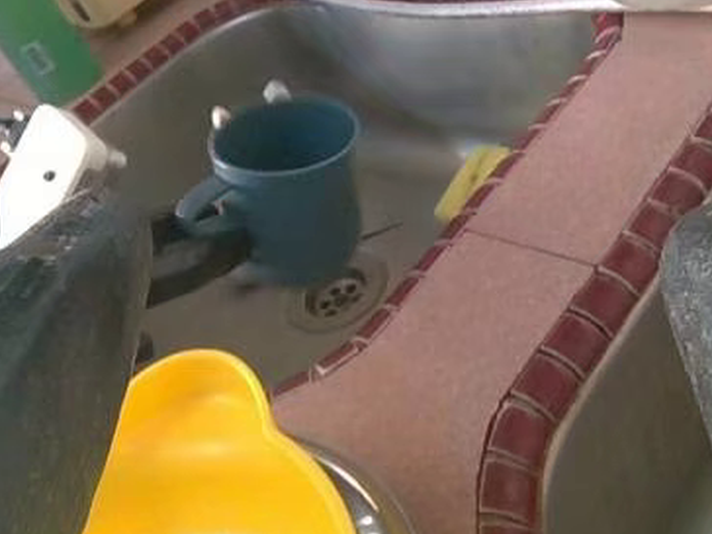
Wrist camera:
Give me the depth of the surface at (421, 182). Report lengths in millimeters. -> 638
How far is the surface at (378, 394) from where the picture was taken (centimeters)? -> 29.4
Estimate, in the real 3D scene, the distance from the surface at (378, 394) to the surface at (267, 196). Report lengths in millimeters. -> 148
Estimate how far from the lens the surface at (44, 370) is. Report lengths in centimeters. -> 6.8
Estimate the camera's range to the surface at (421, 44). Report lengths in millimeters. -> 556
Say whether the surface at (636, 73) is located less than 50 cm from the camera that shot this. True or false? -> True.
